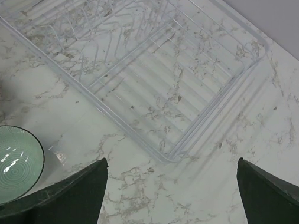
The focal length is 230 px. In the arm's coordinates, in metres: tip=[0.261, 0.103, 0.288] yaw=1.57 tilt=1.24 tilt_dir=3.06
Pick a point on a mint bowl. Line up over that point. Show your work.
Mint bowl: pixel (10, 163)
Where the gripper would land: (136, 201)
Offset right in the image: about -0.198 m
Offset up in the image: about 0.053 m
Image right, in the arm's axes = (cos(yaw), sin(yaw)) = (cos(1.57), sin(1.57)) = (0.001, 1.000)
Image up, in the arm's axes = (-sin(yaw), cos(yaw)) = (-1.000, 0.001)
Move = offset right * image right + offset up * image up = -0.198 * (0.001, 1.000) + 0.053 * (-1.000, 0.001) = (-0.053, -0.198) m
Target = tip + move = (0.261, 0.103) + (-0.053, -0.198) = (0.208, -0.095) m
Distance to move = sqrt((-0.053)^2 + (-0.198)^2) = 0.205 m
Already lined up (within 0.02 m)? 0.205 >= 0.02, so no
